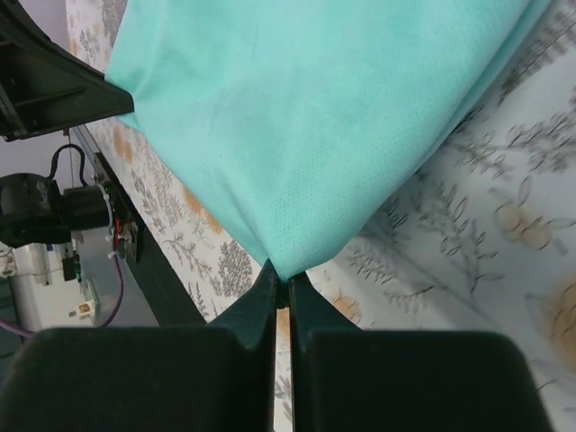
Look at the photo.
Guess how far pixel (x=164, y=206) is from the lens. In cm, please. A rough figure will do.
Depth: 38 centimetres.
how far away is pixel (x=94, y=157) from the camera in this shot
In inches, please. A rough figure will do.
It's about 22 inches away.
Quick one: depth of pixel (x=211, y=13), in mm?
Its depth is about 213 millimetres.
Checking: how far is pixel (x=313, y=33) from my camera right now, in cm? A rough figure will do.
Approximately 16 centimetres.
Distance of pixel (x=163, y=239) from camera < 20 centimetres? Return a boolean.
False
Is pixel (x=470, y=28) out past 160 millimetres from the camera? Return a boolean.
False
